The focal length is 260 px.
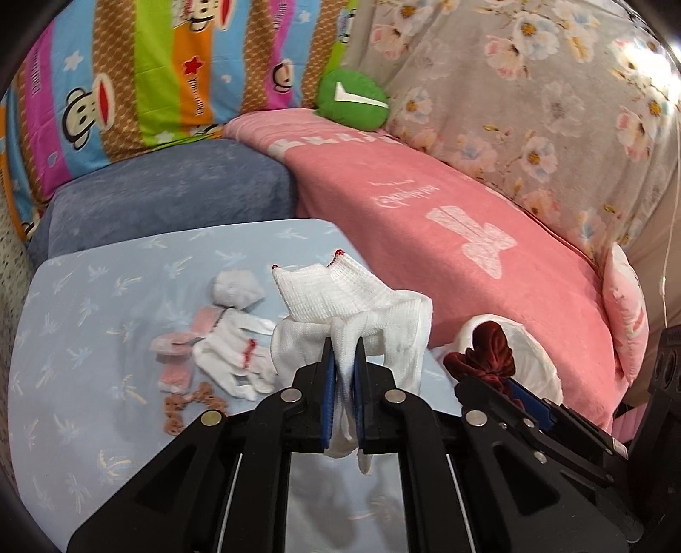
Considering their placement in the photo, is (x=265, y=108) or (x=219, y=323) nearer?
(x=219, y=323)

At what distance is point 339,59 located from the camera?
2.939 ft

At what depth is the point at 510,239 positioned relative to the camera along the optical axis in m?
0.606

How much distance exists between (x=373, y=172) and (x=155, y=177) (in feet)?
1.941

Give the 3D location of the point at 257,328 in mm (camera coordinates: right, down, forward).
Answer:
(-109, 61, 304)

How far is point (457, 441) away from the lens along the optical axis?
0.203 ft

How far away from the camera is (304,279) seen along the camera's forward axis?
13.6 cm

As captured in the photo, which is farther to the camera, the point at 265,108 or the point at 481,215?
the point at 265,108

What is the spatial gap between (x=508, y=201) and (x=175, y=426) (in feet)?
3.852

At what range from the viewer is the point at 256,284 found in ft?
1.028

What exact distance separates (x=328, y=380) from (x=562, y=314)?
2.005ft

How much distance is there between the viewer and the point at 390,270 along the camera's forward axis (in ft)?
1.858

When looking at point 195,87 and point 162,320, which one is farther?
point 195,87

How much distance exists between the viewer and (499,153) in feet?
2.650

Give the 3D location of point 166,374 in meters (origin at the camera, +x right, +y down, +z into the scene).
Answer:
(-0.194, 0.104, 0.220)

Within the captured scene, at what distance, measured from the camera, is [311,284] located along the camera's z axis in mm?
136

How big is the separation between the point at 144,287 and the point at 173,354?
0.141m

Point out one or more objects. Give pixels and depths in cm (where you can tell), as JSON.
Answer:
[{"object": "white knit glove", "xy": [362, 294], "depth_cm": 13.6}, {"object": "light blue table", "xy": [85, 340]}, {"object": "brown hair tie", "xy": [187, 404]}, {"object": "pink blanket", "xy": [447, 221], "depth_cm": 55.7}, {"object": "balled white sock", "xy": [236, 289], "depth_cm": 29.0}, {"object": "blue-grey cushion", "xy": [170, 200], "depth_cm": 46.9}]
